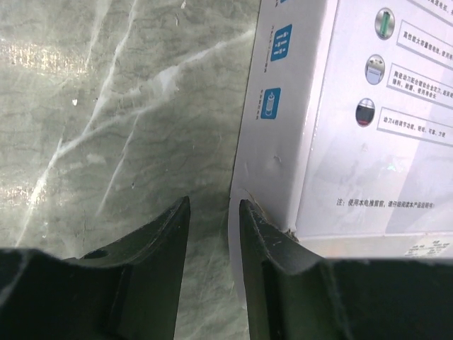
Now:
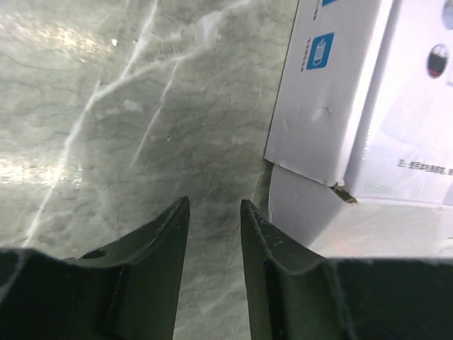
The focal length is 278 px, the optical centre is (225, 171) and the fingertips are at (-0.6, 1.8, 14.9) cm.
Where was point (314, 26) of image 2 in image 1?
[265, 78]
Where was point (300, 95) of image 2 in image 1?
[256, 141]
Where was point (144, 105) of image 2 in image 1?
[107, 157]
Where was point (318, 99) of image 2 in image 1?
[270, 148]
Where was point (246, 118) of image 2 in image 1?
[208, 161]
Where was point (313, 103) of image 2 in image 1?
[266, 151]
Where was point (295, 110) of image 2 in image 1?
[253, 155]
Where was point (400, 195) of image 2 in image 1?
[343, 230]
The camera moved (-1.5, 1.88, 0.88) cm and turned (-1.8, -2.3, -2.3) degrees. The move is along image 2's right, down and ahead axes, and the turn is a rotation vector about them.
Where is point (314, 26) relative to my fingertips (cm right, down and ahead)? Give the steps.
Same point in image 1: (265, 78)
Lens distortion: small
Corrected for the turn = (265, 78) rotated by (1.8, 2.3, 2.3) degrees = (281, 69)
Parallax in y = 69 - 26 = 43 px
Pixels from centre = 69 - 171 = -102 px
Depth = (focal length · move down - pixels from centre · move ahead) / parallax = (278 · 1.88 - (-102) · 0.88) / 43 = (522.64 - (-89.76)) / 43 = 612.4 / 43 = 14.2 cm
Right of the camera = (x - centre x) · depth / focal length = (314 - 225) · 14.2 / 278 = 4.5 cm
Down from the camera = (y - centre y) · depth / focal length = (26 - 171) · 14.2 / 278 = -7.4 cm
Offset = (right, down, depth) - fingertips = (4.5, -7.4, 14.2) - (-0.6, 1.8, 14.9) = (5.1, -9.2, -0.7) cm
Between the fingers? no
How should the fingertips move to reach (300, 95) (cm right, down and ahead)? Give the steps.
Same point in image 1: (256, 141)
Lens distortion: small
Corrected for the turn = (256, 141) rotated by (1.8, 2.3, 2.3) degrees = (269, 133)
Parallax in y = 133 - 95 = 38 px
Pixels from centre = 133 - 171 = -38 px
Depth = (focal length · move down - pixels from centre · move ahead) / parallax = (278 · 1.88 - (-38) · 0.88) / 38 = (522.64 - (-33.44)) / 38 = 556.08 / 38 = 14.6 cm
Right of the camera = (x - centre x) · depth / focal length = (300 - 225) · 14.6 / 278 = 3.9 cm
Down from the camera = (y - centre y) · depth / focal length = (95 - 171) · 14.6 / 278 = -4.0 cm
Offset = (right, down, depth) - fingertips = (3.9, -4.0, 14.6) - (-0.6, 1.8, 14.9) = (4.5, -5.8, -0.3) cm
Between the fingers? no
